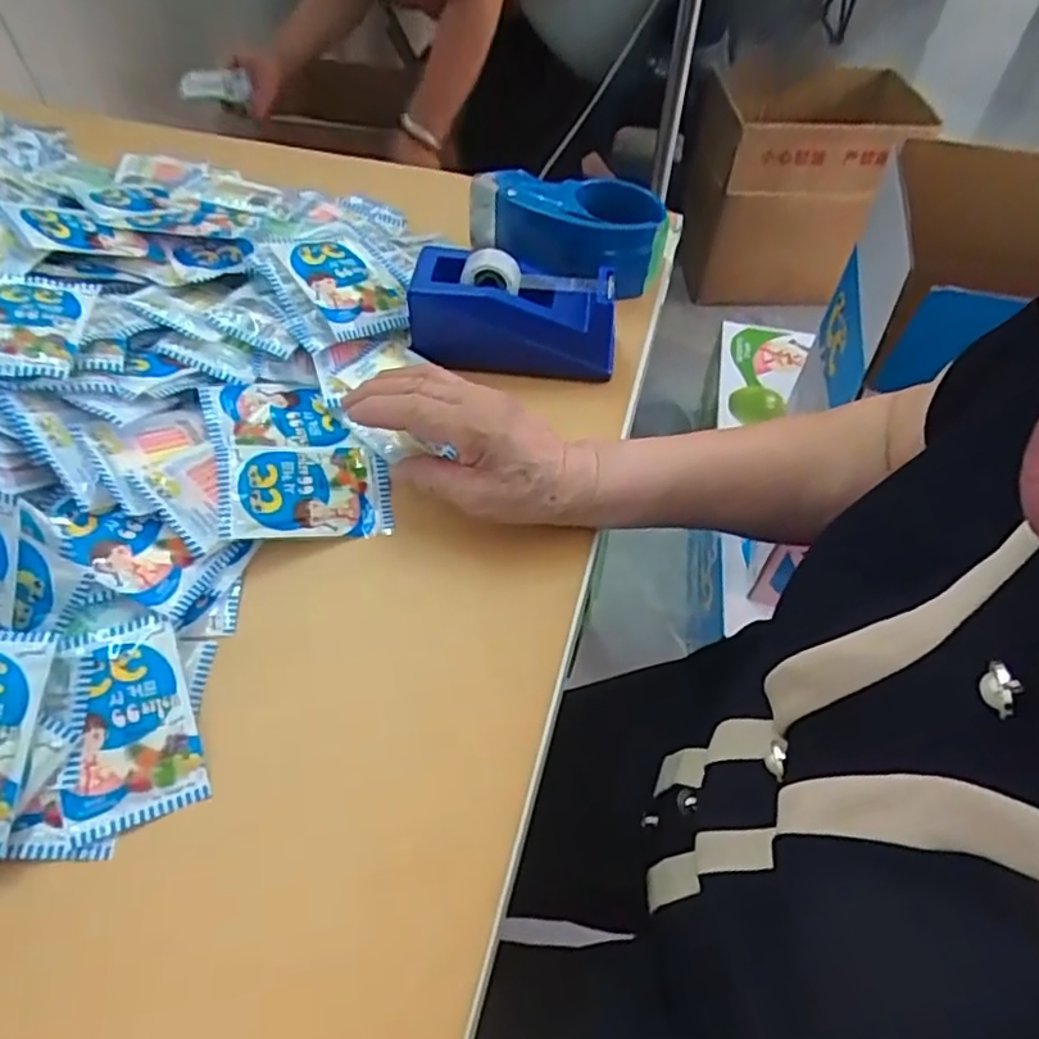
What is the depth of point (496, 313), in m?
0.505
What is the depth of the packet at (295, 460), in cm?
46.5
